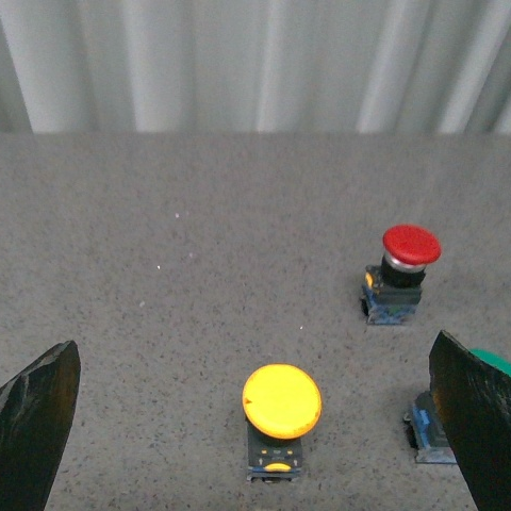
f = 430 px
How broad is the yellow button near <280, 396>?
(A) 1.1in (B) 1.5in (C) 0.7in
B
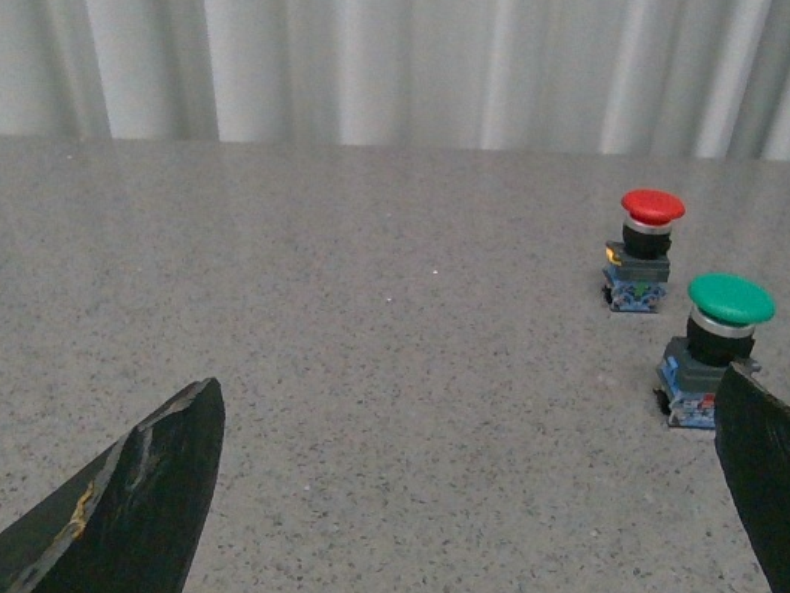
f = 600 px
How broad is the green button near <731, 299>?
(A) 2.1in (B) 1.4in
B
